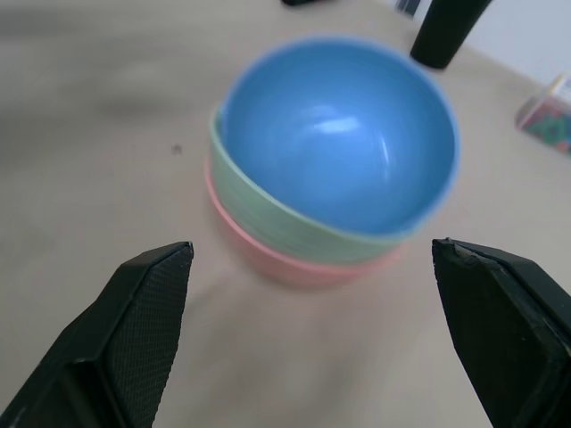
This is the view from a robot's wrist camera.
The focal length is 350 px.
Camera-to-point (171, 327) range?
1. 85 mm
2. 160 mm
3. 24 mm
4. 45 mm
1.
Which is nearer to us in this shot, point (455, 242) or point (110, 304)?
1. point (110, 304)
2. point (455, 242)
1.
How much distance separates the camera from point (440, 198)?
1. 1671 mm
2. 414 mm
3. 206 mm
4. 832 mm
3.
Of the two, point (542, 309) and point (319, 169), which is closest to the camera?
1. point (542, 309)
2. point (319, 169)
1.
